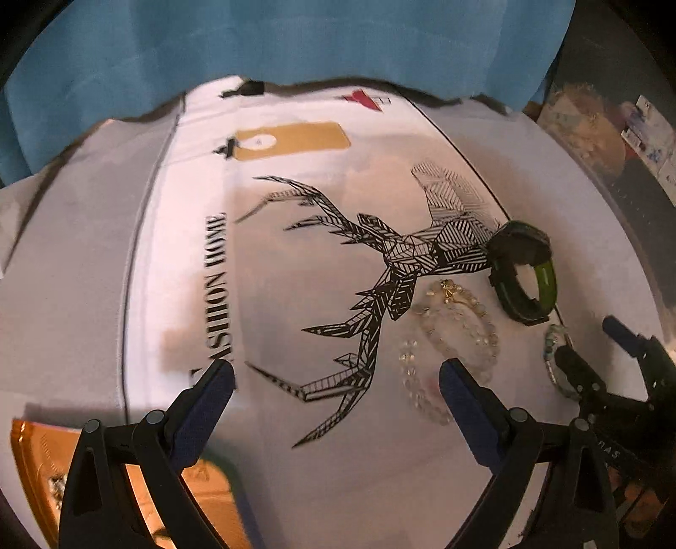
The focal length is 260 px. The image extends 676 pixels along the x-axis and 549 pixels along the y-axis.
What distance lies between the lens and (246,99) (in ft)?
0.88

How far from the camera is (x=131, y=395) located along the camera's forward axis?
11.2 cm

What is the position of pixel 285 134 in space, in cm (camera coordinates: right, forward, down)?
(-5.1, 22.6, -15.3)

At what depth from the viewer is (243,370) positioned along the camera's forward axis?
0.13 m

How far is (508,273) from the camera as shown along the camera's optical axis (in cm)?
14.6

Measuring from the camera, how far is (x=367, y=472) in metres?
0.11

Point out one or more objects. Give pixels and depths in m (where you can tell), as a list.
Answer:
- printed deer [412, 254]: 0.171 m
- orange tray [30, 465]
- black-and-green band [524, 275]
- clear bead bracelet [454, 338]
- tablecloth [296, 486]: 0.103 m

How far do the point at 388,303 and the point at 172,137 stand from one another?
0.30 m

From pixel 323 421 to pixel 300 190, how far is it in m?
0.16

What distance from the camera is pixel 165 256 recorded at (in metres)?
0.16

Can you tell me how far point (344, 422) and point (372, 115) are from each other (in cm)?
30.7

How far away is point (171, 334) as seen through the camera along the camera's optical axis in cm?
13.3

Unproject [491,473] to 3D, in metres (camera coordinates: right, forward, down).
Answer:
(0.094, 0.106, 0.114)

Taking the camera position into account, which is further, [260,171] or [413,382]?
[260,171]

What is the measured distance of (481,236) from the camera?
185mm

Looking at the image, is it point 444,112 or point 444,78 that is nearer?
point 444,78

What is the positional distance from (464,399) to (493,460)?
0.092 ft

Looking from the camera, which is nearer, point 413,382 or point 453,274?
point 413,382
